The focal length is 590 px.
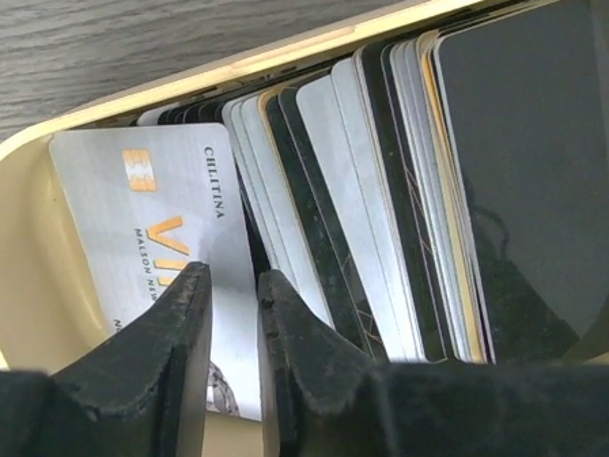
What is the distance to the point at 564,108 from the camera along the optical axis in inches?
5.18

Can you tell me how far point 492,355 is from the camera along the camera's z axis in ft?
0.48

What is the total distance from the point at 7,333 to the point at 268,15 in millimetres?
108

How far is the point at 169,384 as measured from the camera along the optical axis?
7.5cm

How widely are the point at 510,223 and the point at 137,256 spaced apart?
0.09 metres

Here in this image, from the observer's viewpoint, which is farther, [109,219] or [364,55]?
[109,219]

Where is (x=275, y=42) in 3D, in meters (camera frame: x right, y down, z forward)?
(-0.008, -0.050, 0.156)

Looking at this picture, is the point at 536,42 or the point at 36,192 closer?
the point at 536,42

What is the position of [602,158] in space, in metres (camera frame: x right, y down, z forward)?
(0.066, -0.016, 0.137)

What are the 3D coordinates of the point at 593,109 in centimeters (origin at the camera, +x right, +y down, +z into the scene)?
(6.2, -2.6, 13.3)

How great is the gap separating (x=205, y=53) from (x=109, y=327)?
3.16 inches

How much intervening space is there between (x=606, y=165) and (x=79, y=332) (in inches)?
5.75

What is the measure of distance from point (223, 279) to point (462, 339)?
0.195 feet

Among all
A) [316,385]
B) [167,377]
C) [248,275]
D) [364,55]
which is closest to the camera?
[316,385]

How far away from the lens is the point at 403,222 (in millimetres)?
137

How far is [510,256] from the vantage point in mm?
140

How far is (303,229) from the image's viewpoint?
13.9 centimetres

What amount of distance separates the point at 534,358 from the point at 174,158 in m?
0.10

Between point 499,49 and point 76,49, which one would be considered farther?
point 76,49

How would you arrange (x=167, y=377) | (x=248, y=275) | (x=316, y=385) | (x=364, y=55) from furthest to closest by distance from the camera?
(x=248, y=275), (x=364, y=55), (x=167, y=377), (x=316, y=385)

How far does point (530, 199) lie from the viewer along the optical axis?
5.38 inches

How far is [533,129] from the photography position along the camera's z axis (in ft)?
0.43

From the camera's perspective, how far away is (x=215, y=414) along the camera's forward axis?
0.17 metres
